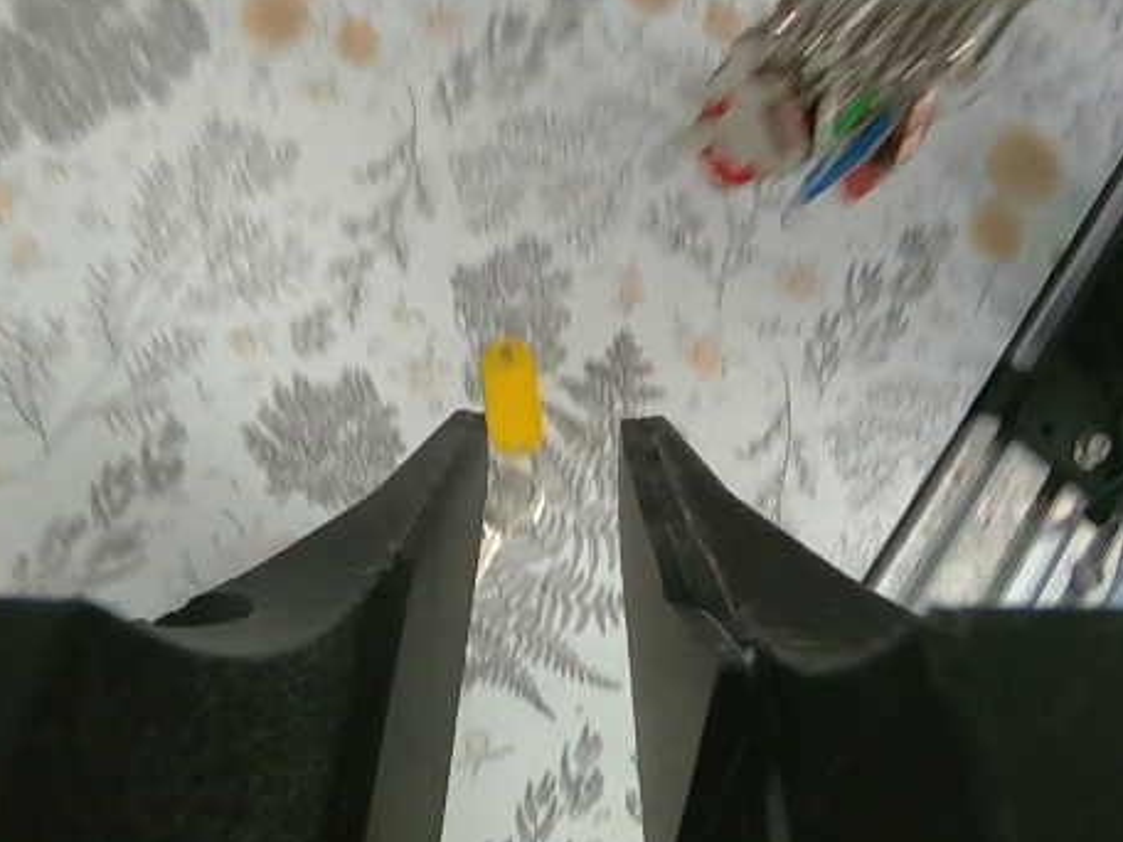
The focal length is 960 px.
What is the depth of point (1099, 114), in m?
0.483
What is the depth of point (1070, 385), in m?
0.430
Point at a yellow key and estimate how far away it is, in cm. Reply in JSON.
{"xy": [511, 395], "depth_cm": 39.5}
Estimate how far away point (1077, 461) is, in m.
0.422
